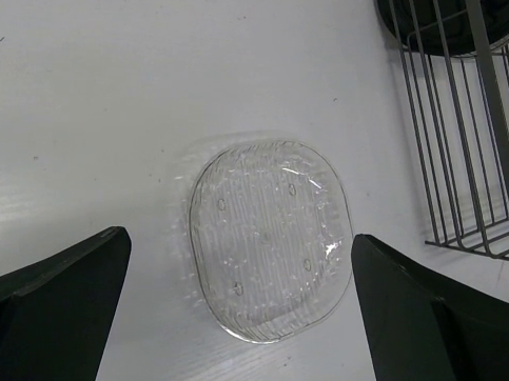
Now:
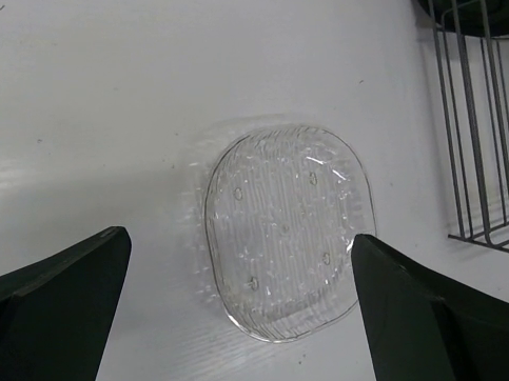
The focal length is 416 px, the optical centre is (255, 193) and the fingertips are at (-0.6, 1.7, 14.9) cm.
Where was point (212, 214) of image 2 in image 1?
[196, 223]
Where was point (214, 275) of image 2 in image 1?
[200, 281]
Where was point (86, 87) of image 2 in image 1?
[79, 109]
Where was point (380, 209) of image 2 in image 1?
[357, 218]
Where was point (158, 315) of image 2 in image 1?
[148, 319]
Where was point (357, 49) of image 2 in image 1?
[330, 70]
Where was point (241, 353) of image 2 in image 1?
[228, 355]
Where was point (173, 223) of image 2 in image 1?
[160, 233]
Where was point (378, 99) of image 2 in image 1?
[351, 115]
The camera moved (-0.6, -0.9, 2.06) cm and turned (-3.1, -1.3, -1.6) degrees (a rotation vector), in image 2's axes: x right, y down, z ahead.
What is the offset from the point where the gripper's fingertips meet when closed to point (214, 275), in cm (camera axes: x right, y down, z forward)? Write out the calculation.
Same point in image 1: (200, 281)
Lens distortion: small
Without the rotation = (200, 281) rotated by (3.1, 1.3, 1.6) degrees = (208, 256)
Disparity in y = 256 - 275 = -19 px
Pixels from centre = 256 - 193 = 63 px
Depth = (focal length * move down - pixels from centre * move ahead) / disparity = (416 * (-0.9) - 63 * 2.06) / (-19) = (-374.4 - 129.78) / (-19) = -504.18 / (-19) = 26.5 cm
Right of the camera = (x - centre x) * depth / focal length = (214 - 255) * 26.5 / 416 = -2.6 cm
Down from the camera = (y - centre y) * depth / focal length = (275 - 193) * 26.5 / 416 = 5.2 cm
From the fingertips = (right, down, depth) - fingertips = (-2.6, 5.2, 26.5) - (-0.6, 1.7, 14.9) = (-2.0, 3.5, 11.6) cm
Is that point where the fingertips would close? no
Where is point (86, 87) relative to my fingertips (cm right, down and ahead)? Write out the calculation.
Same point in image 1: (79, 109)
Lens distortion: small
Without the rotation = (79, 109) rotated by (3.1, 1.3, 1.6) degrees = (91, 81)
Disparity in y = 81 - 87 = -6 px, too small to triangulate
Depth by eye ≈ 23.3 cm
Right of the camera = (x - centre x) * depth / focal length = (86 - 255) * 23.3 / 416 = -9.5 cm
Down from the camera = (y - centre y) * depth / focal length = (87 - 193) * 23.3 / 416 = -5.9 cm
From the fingertips = (right, down, depth) - fingertips = (-9.5, -5.9, 23.3) - (-0.6, 1.7, 14.9) = (-8.9, -7.6, 8.4) cm
Is that point where the fingertips would close? no
